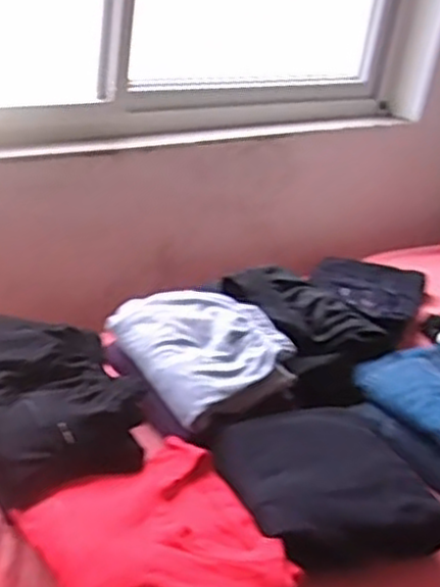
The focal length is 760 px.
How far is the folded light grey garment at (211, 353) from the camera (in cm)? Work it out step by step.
Edge pixels: (155, 293), (250, 407)
Physical size ~ 19.5 cm
Size in pixels = sqrt((250 - 155)**2 + (407 - 293)**2) = 148 px
Distance = focal length * physical size / size in pixels = 760 * 19.5 / 148 = 100.1 cm
